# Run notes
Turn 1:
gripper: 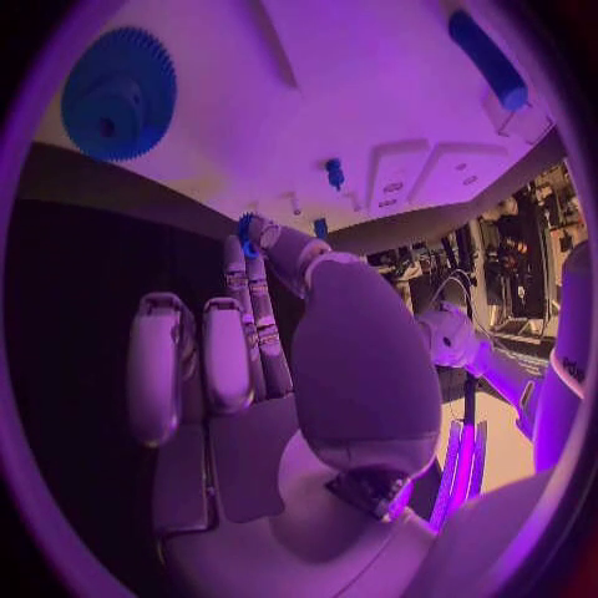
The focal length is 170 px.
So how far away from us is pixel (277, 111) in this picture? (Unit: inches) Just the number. 3.0
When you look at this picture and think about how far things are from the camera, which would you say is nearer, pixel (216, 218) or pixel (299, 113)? pixel (299, 113)
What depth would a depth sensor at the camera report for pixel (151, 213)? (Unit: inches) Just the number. 5.1
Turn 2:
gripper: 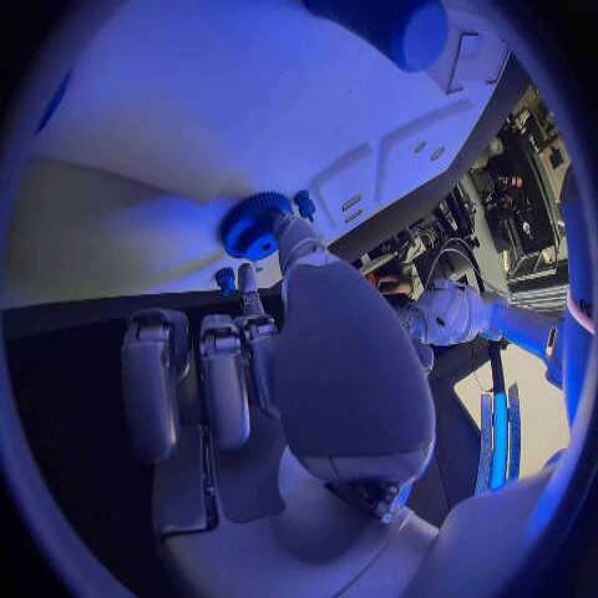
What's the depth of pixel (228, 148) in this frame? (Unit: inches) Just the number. 2.5
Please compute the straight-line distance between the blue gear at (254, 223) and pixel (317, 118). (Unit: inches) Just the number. 2.7
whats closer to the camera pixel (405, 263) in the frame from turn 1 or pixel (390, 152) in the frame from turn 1 pixel (390, 152) in the frame from turn 1
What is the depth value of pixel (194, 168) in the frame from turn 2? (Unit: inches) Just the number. 2.4
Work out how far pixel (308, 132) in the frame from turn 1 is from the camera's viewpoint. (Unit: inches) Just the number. 3.7
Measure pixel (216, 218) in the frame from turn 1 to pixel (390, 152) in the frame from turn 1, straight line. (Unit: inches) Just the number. 7.7
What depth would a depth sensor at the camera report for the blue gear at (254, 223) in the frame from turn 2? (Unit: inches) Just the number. 4.5
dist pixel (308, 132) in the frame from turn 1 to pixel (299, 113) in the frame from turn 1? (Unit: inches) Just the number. 0.6
